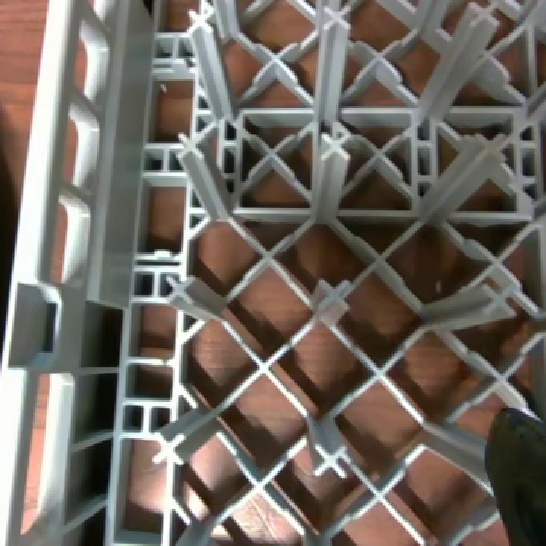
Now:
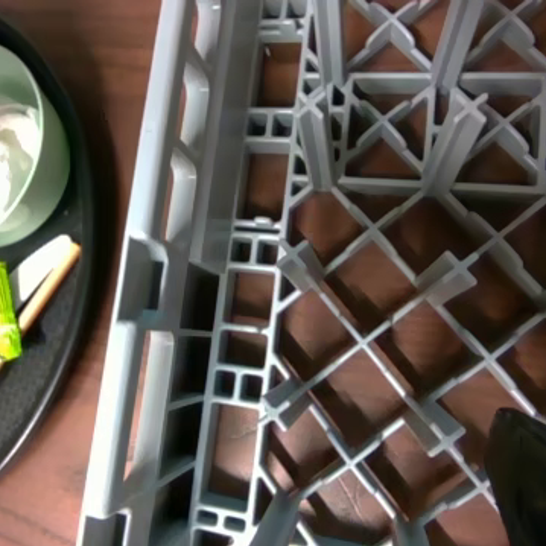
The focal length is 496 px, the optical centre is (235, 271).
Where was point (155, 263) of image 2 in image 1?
[49, 305]
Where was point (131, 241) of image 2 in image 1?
[20, 286]
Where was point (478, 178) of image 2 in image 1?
[363, 204]
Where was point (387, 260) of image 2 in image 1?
[284, 285]
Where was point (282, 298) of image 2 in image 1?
[186, 329]
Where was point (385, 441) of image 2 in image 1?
[292, 460]
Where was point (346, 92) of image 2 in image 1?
[237, 126]
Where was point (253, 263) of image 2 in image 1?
[156, 296]
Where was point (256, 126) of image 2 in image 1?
[153, 161]
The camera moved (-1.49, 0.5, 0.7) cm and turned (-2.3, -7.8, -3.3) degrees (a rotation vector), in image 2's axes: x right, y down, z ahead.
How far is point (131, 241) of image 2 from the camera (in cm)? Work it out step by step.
Match in image 1: (20, 286)
Lens distortion: small
Corrected for the turn = (20, 286) rotated by (2.3, 7.8, 3.3) degrees = (96, 256)
Parallax in x = 96 - 131 = -35 px
Pixels from centre = 96 - 235 = -139 px
Depth = (focal length · move right - pixels from centre · move ahead) / parallax = (496 · (-1.49) - (-139) · 0.7) / (-35) = (-739.04 - (-97.3)) / (-35) = -641.74 / (-35) = 18.3 cm
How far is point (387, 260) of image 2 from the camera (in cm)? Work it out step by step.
Match in image 1: (284, 285)
Lens distortion: small
Corrected for the turn = (284, 285) rotated by (2.3, 7.8, 3.3) degrees = (353, 270)
Parallax in x = 353 - 387 = -34 px
Pixels from centre = 353 - 235 = 118 px
Depth = (focal length · move right - pixels from centre · move ahead) / parallax = (496 · (-1.49) - 118 · 0.7) / (-34) = (-739.04 - 82.6) / (-34) = -821.64 / (-34) = 24.2 cm
